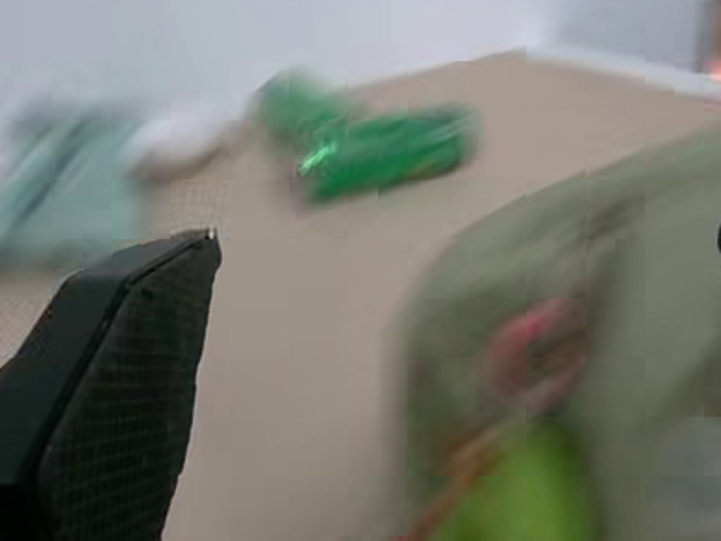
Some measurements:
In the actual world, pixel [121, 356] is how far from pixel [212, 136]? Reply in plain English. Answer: The distance separating pixel [121, 356] and pixel [212, 136] is roughly 59.5 centimetres.
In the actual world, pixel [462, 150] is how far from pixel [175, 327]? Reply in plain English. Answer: The distance separating pixel [462, 150] and pixel [175, 327] is roughly 52.5 centimetres.
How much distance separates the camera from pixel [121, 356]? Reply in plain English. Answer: From the lens, pixel [121, 356] is about 7.3 centimetres away.
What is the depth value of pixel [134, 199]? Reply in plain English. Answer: From where the picture was taken, pixel [134, 199] is about 59.2 centimetres away.
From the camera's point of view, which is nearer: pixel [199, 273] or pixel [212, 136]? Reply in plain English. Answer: Looking at pixel [199, 273] and pixel [212, 136], what sits nearer the lens is pixel [199, 273].
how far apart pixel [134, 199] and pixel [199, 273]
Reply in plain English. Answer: The direct distance between pixel [134, 199] and pixel [199, 273] works out to 52.0 centimetres.
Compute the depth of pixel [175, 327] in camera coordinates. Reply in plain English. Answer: The distance between the lens and pixel [175, 327] is 8.9 centimetres.
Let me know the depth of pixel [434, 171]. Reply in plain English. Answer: Relative to the camera, pixel [434, 171] sits at a depth of 58.8 centimetres.
